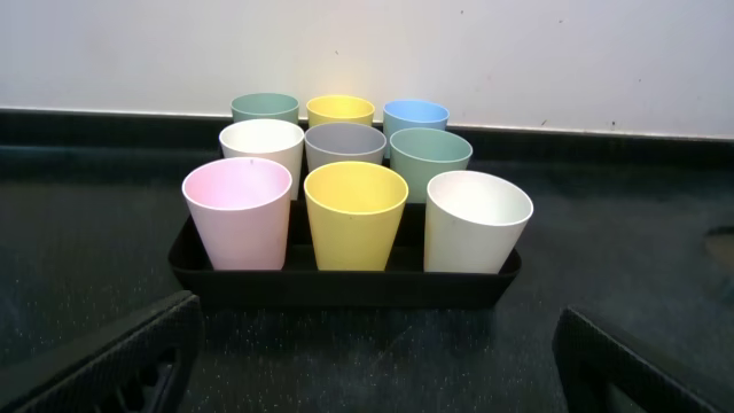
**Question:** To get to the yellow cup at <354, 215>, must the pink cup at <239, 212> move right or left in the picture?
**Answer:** right

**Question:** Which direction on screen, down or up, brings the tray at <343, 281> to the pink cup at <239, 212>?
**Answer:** up

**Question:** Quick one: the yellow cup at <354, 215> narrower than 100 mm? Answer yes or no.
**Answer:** yes

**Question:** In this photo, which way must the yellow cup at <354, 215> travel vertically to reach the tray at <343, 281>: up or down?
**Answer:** down

